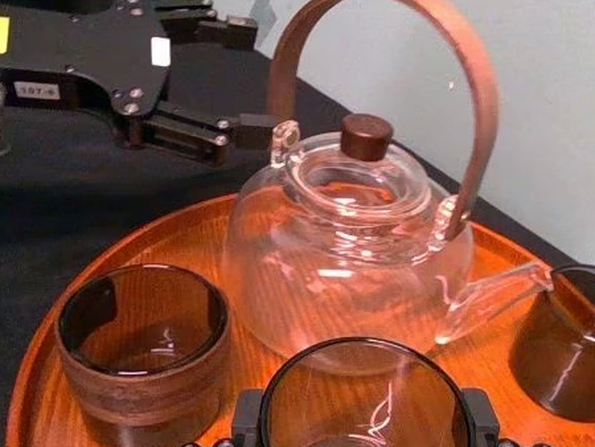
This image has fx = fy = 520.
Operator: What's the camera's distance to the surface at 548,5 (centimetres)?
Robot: About 38.6 cm.
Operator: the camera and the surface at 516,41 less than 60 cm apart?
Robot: Yes.
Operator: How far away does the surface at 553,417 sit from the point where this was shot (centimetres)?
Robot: About 26.5 cm.
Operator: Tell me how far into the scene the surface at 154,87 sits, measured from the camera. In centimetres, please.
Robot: About 26.3 cm.
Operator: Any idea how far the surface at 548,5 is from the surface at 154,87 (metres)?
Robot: About 0.304 m.
